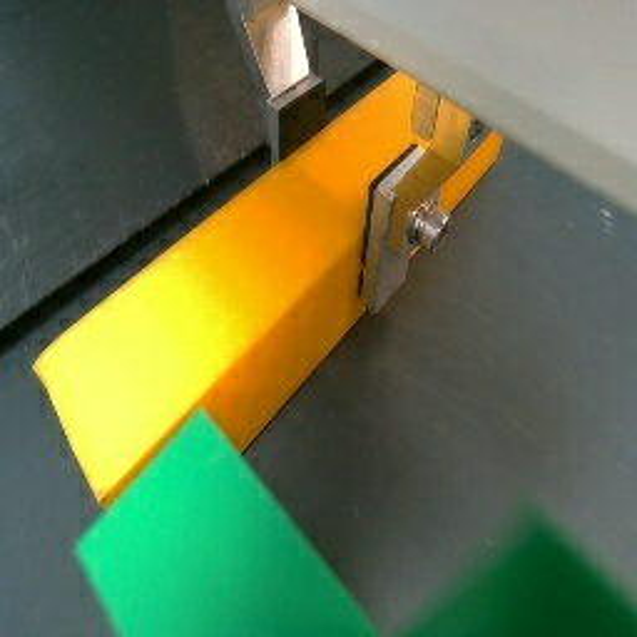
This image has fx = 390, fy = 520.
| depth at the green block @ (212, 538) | 2.8 inches |
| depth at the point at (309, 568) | 2.7 inches |
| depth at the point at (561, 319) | 6.0 inches |
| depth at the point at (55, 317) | 6.0 inches |
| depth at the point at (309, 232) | 4.7 inches |
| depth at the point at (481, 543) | 4.5 inches |
